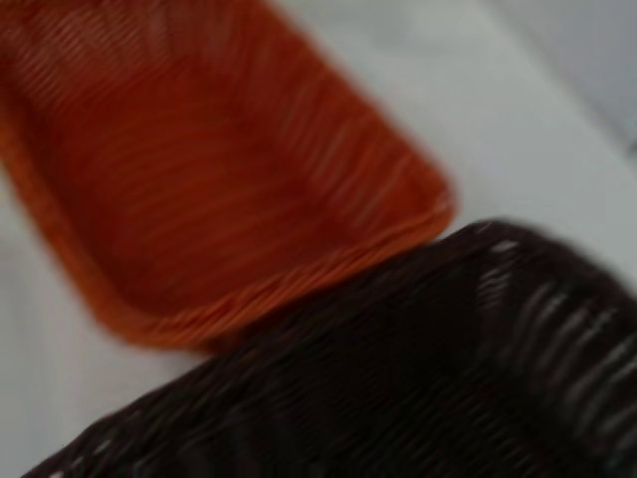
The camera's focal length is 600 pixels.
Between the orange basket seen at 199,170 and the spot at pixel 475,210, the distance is twenty-one centimetres.
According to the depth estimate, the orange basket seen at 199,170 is forty-seven centimetres from the camera.
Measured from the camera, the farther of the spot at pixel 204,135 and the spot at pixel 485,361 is the spot at pixel 204,135.
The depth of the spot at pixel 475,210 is forty-six centimetres.
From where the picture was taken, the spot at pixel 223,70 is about fifty-one centimetres away.
